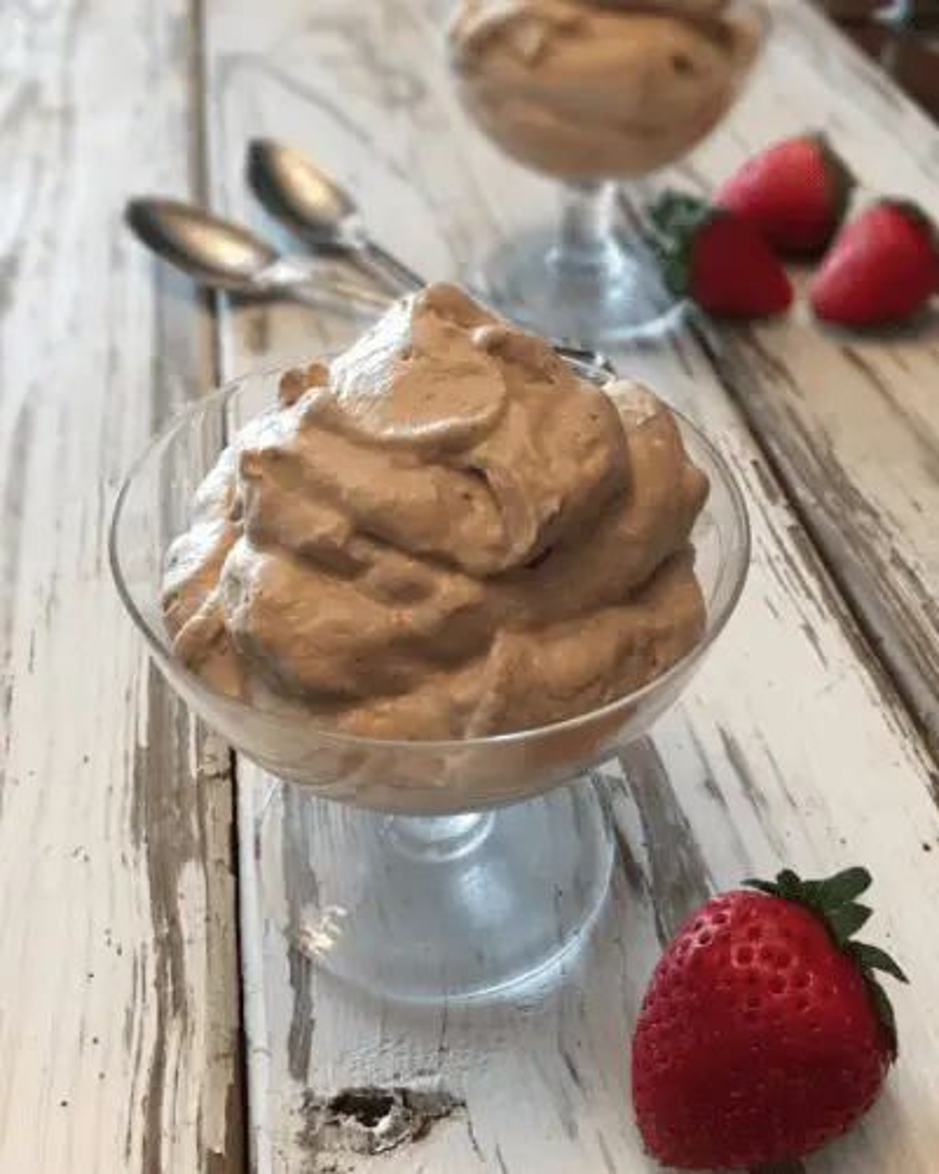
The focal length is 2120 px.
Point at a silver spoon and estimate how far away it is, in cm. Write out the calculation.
Position in the image: (261, 263)
Edge pixels: (125, 216), (612, 371)
Apparent size = √((612 - 125)² + (371 - 216)²) = 511 px
True size ≈ 11.3 cm
Depth = focal length × true size / apparent size = 2120 × 11.3 / 511 = 46.9 cm
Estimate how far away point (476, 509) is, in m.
0.29
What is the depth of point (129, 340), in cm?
45.0
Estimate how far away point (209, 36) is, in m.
0.59
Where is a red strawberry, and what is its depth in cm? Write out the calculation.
Position in the image: (764, 1027)
Edge pixels: (680, 1168), (855, 870)
Apparent size = √((855 - 680)² + (1168 - 870)²) = 346 px
True size ≈ 4.6 cm
Depth = focal length × true size / apparent size = 2120 × 4.6 / 346 = 28.2 cm
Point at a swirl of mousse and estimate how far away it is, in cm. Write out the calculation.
Position in the image: (441, 540)
Edge pixels: (165, 582), (703, 497)
Apparent size = √((703 - 165)² + (582 - 497)²) = 545 px
True size ≈ 7.5 cm
Depth = focal length × true size / apparent size = 2120 × 7.5 / 545 = 29.2 cm
